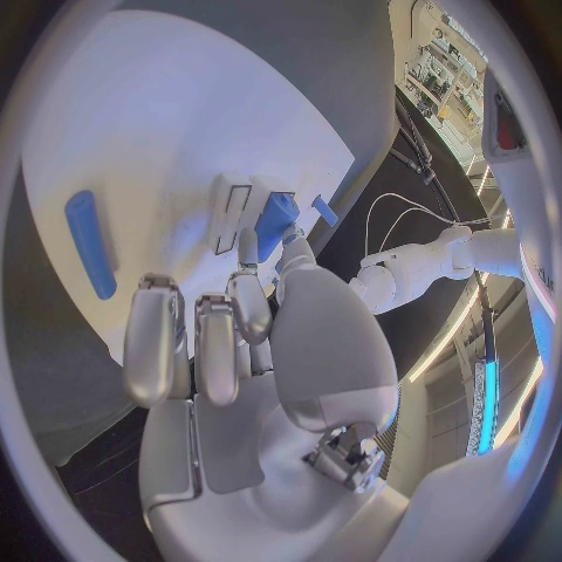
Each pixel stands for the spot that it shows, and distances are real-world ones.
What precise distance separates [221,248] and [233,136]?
75 mm

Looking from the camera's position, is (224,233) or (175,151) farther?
(224,233)

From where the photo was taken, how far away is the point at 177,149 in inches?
2.49

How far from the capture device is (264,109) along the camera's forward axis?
3.22 inches

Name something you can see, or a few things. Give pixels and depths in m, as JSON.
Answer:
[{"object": "small blue block", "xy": [276, 220], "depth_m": 0.129}]

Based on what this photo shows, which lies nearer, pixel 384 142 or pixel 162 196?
pixel 162 196

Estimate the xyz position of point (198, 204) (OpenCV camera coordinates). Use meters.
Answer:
(-0.054, -0.043, 0.099)

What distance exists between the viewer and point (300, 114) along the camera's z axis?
0.339 ft

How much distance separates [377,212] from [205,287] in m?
0.684

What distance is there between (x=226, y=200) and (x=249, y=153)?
0.111ft

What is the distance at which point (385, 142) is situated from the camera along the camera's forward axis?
34.1 centimetres

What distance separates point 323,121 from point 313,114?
0.077 ft

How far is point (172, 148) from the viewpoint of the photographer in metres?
0.061

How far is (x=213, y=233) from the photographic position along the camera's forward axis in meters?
0.121

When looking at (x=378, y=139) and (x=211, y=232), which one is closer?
(x=211, y=232)

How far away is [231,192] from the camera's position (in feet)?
0.322

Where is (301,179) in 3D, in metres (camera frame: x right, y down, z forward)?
(0.031, -0.097, 0.174)

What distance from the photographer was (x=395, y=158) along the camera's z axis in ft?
1.535
